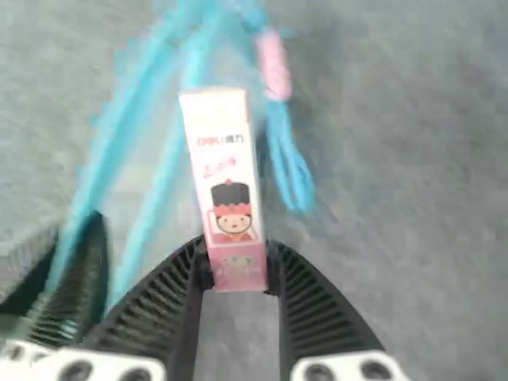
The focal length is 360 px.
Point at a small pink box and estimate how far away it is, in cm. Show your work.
Location: (225, 159)
Endpoints: (212, 87), (237, 290)
Size in pixels = sqrt((237 - 212)^2 + (290 - 87)^2) = 205 px
Physical size: about 6.7 cm
Distance = focal length * physical size / size in pixels = 360 * 6.7 / 205 = 11.8 cm
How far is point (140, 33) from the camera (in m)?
0.28
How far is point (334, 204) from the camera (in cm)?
25.8
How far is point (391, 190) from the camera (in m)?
0.25
